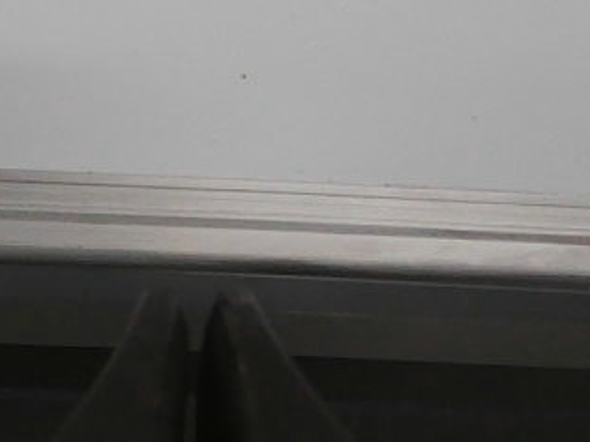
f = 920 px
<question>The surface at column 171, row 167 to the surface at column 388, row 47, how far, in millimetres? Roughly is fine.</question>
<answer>58 millimetres</answer>
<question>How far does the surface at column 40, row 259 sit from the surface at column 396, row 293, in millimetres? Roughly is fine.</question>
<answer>Around 79 millimetres.</answer>
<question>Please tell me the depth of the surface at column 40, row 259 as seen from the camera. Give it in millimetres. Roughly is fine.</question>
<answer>203 millimetres from the camera.</answer>
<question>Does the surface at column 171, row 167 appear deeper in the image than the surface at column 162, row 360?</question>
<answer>Yes</answer>
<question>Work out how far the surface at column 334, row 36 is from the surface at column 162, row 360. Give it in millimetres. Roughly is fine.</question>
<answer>Roughly 134 millimetres in a straight line.</answer>
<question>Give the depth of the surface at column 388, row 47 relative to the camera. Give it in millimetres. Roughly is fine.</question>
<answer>It's about 216 millimetres away.</answer>
